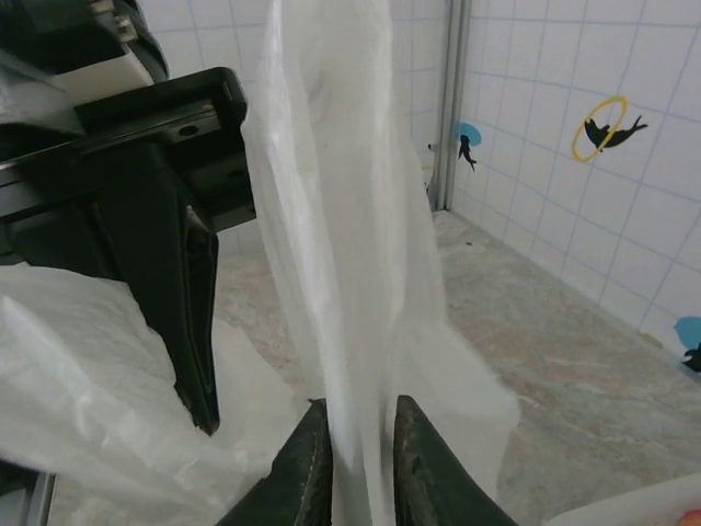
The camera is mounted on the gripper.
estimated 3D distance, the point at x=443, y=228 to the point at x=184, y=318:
0.79 m
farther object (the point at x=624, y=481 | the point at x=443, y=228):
the point at x=443, y=228
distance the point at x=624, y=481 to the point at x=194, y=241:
0.47 m
